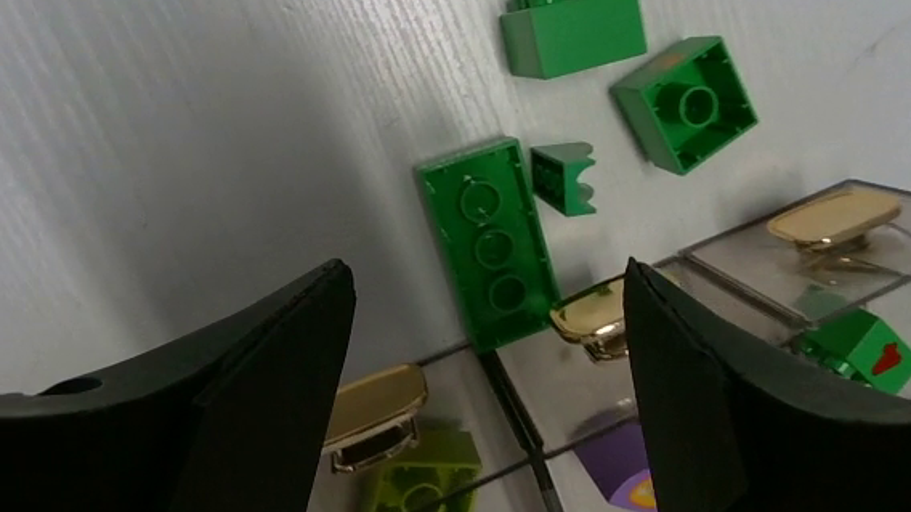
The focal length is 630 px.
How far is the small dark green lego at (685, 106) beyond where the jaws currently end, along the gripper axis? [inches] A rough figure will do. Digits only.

3

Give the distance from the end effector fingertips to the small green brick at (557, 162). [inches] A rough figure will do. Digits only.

2

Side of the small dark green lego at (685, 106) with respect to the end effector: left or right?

right

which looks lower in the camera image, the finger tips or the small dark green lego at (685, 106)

the finger tips

